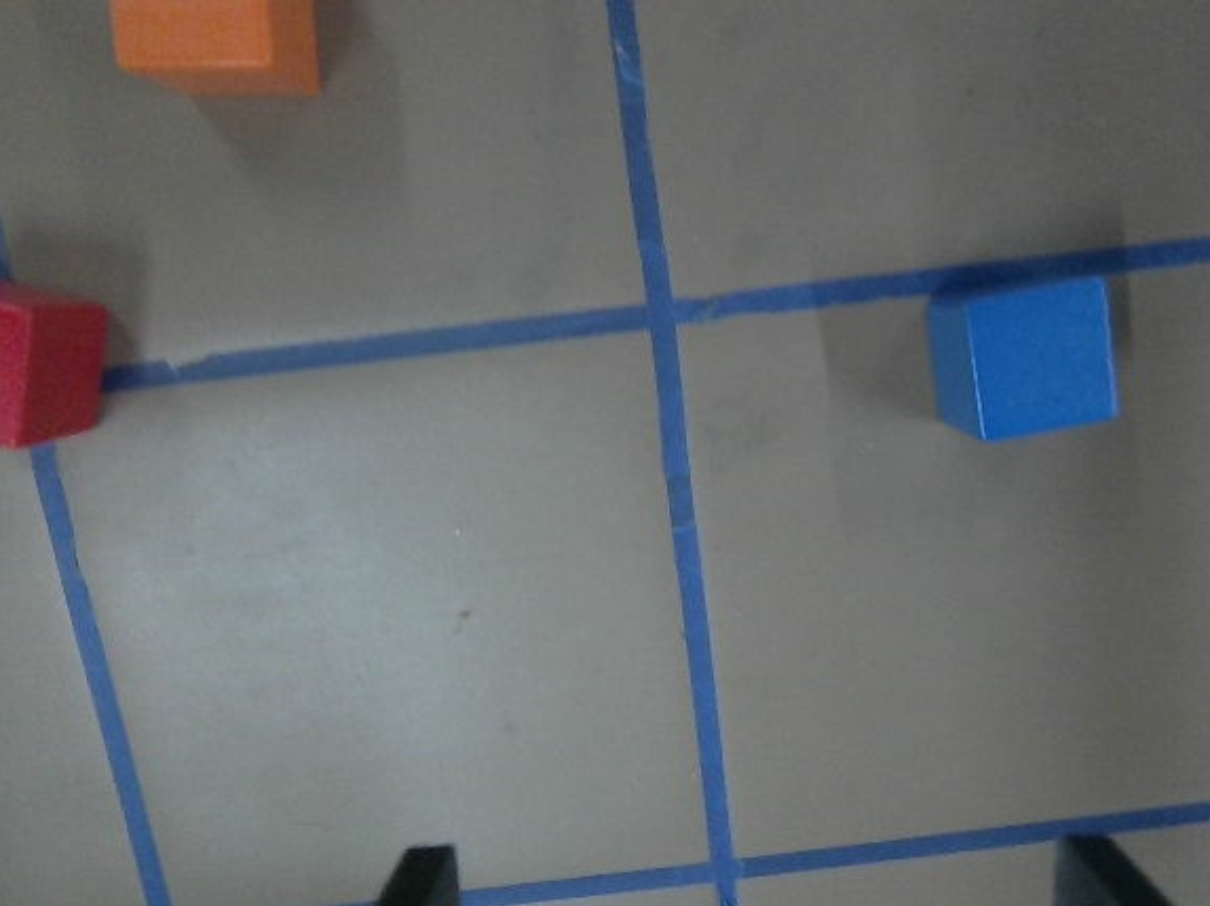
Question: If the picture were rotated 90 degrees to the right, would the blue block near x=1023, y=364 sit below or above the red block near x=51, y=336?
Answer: Below.

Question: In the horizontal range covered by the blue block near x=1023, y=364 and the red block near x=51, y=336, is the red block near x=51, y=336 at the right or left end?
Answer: Left.

